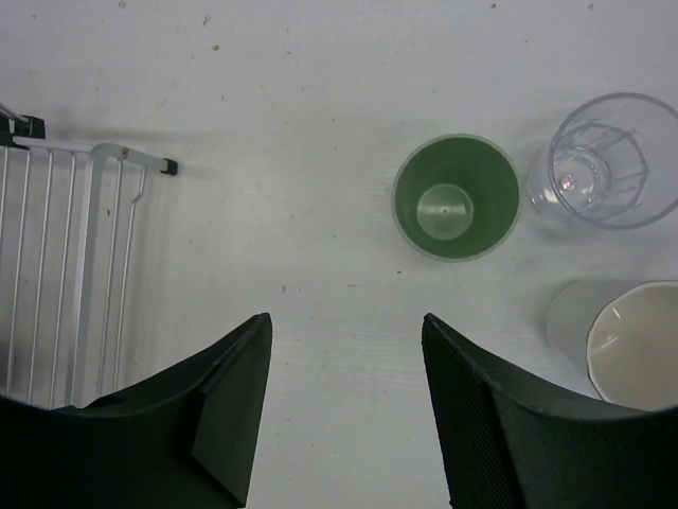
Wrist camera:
Input: Is the surface at (594, 260) or is the surface at (50, 249) the farther one from the camera?
1. the surface at (50, 249)
2. the surface at (594, 260)
Output: 1.
Input: The surface at (493, 368) — depth?
1. 0.10 m
2. 0.05 m
3. 0.01 m
4. 0.02 m
Output: 1.
Input: Tell me the distance from the camera to the surface at (364, 462).
1. 0.65 m
2. 0.37 m
3. 1.13 m
4. 0.21 m
Output: 2.
